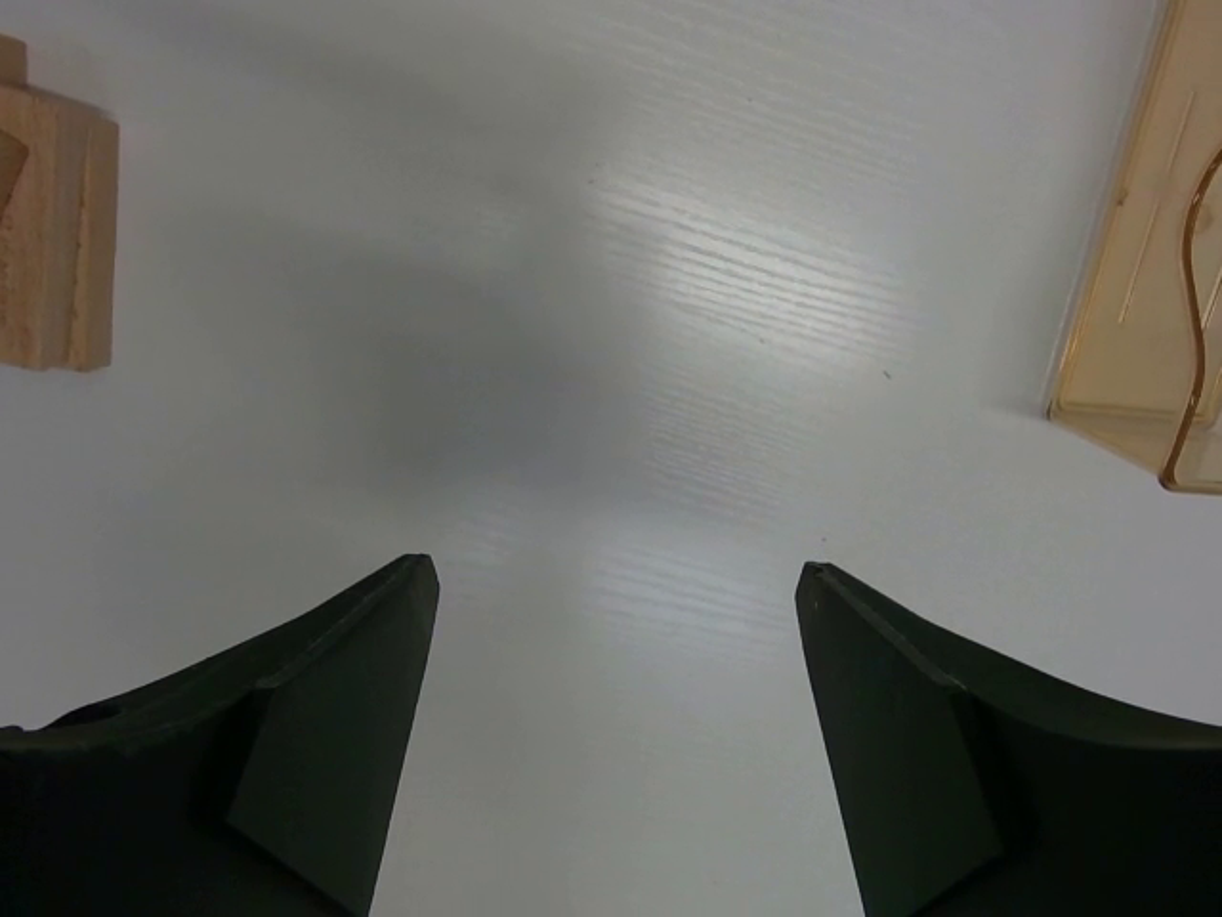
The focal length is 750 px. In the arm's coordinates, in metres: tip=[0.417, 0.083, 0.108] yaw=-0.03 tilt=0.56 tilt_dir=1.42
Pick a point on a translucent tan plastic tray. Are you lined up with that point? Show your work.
Translucent tan plastic tray: at (1138, 381)
Going straight down, the gripper lands at: (587, 429)
Gap right in the picture ≈ 0.204 m
Gap up in the picture ≈ 0.014 m
Picture right, in the arm's axes = (cos(yaw), sin(yaw)) = (cos(-0.03), sin(-0.03)) = (1.000, -0.030)
Picture up, in the arm's axes = (-sin(yaw), cos(yaw)) = (0.030, 1.000)
Move = gap right × picture right + gap up × picture up = 0.204 × (1.000, -0.030) + 0.014 × (0.030, 1.000) = (0.204, 0.008) m
Goal = tip + move = (0.417, 0.083) + (0.204, 0.008) = (0.621, 0.091) m
Distance to move = √(0.204² + 0.008²) = 0.204 m
Lined up (within 0.02 m)? 0.204 ≥ 0.02, so no
